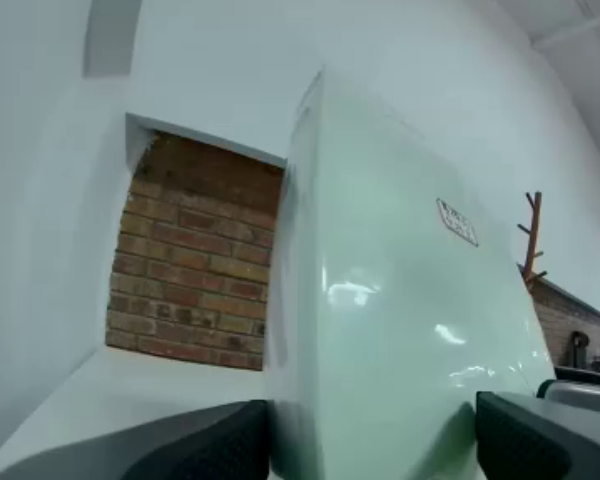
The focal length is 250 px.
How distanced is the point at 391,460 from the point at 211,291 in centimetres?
79.3

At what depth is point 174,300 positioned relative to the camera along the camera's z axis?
0.76 m

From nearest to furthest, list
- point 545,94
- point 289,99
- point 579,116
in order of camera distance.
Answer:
point 289,99 < point 545,94 < point 579,116

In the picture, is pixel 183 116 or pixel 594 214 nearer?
pixel 183 116

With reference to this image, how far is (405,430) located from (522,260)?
1.42 m

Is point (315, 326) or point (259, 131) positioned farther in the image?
point (259, 131)

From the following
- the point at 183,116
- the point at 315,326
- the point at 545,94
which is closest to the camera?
the point at 315,326

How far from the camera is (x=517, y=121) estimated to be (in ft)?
3.27

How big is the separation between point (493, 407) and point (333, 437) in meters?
0.06

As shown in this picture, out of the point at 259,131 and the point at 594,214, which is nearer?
the point at 259,131

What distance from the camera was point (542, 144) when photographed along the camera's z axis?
3.508ft

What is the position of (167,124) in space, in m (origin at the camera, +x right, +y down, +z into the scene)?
(-0.359, -0.308, 0.661)

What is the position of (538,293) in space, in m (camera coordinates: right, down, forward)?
(1.633, 0.330, 1.230)

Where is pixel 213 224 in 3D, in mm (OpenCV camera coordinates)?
(-268, -49, 804)

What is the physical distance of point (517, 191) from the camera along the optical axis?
0.97 meters

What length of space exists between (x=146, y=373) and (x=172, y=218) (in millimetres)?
445

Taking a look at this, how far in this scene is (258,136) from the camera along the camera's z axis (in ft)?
2.27

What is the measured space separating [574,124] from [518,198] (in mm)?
1365

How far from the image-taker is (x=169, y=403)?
0.52 metres

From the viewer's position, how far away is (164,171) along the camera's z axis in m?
0.78

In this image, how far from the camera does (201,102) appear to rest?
658 mm

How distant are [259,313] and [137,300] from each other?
379mm

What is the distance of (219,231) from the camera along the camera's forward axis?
2.653 ft
